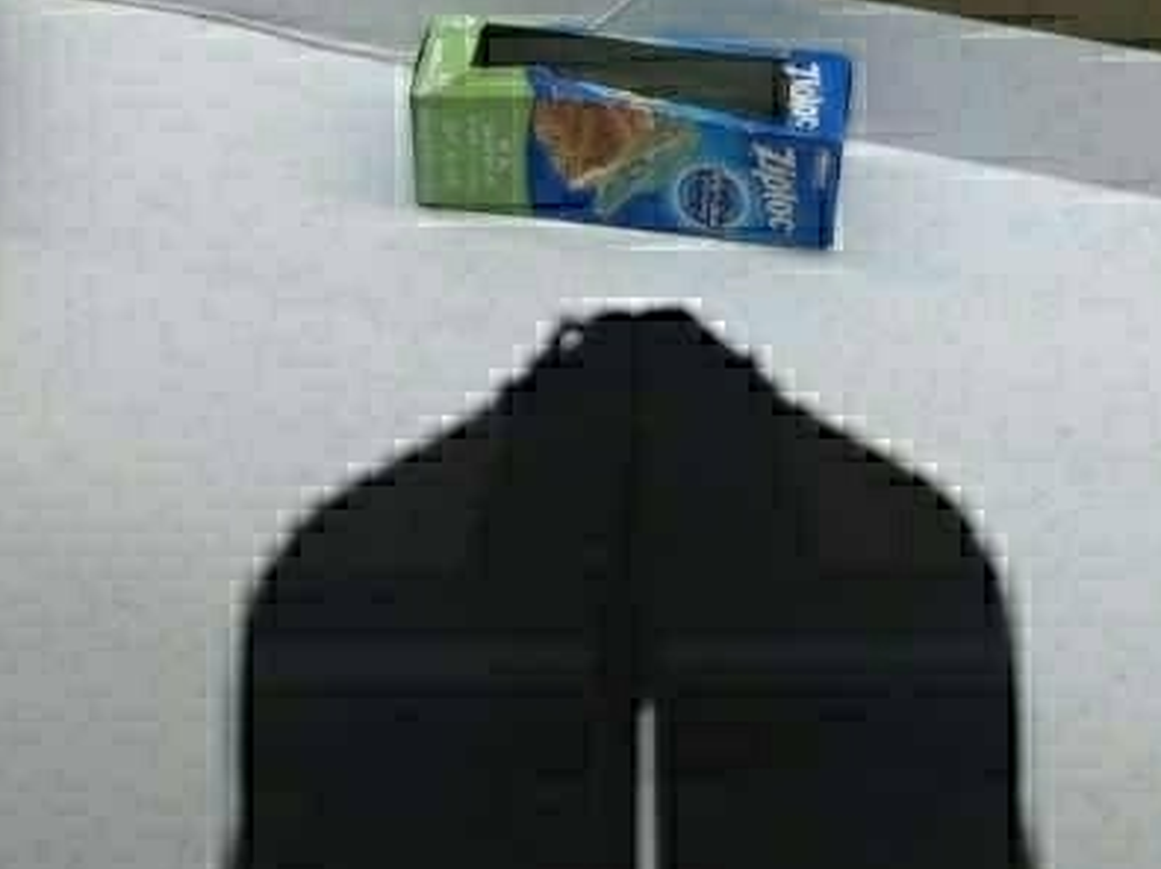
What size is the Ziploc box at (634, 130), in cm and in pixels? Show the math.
Physical span: about 16.8 cm
Opposite edges: (411, 107), (842, 152)
Apparent span = sqrt((842 - 411)^2 + (152 - 107)^2) = 433 px
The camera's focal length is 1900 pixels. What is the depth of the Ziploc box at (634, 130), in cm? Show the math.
Depth = focal length * physical span / apparent span = 1900 * 16.8 / 433 = 73.7 cm
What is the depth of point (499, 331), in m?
0.729
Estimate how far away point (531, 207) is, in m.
0.774
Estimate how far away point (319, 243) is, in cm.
75.8
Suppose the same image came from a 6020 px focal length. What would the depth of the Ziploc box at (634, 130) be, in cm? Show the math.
Depth = focal length * physical span / apparent span = 6020 * 16.8 / 433 = 233.6 cm
